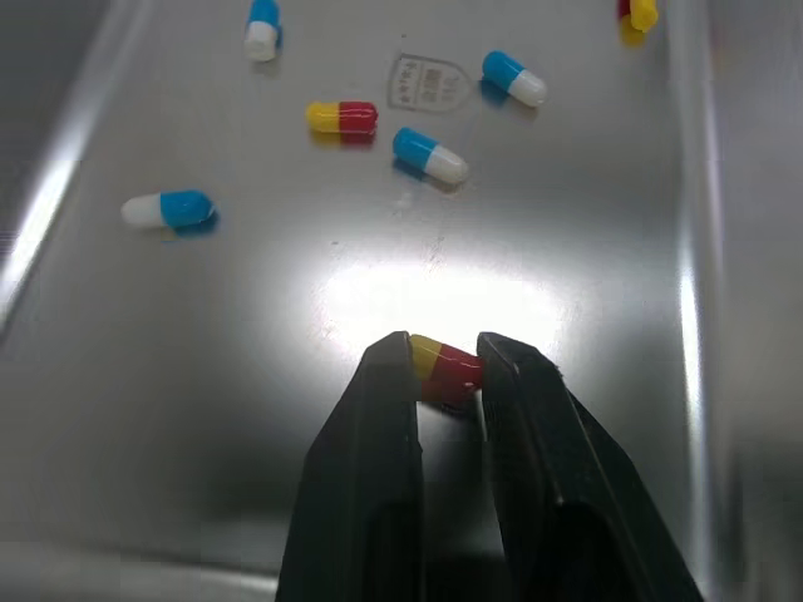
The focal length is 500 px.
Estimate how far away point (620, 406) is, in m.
0.107
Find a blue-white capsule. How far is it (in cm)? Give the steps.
Position in the image: (188, 207)
Edge pixels: (122, 214), (213, 207)
Span in pixels = √((213 - 122)² + (214 - 207)²) = 91 px
Actual span ≈ 2.0 cm
Distance from the camera = focal length · actual span / span in pixels = 500 · 2.0 / 91 = 11.0 cm
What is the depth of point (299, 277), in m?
0.114
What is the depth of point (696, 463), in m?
0.104
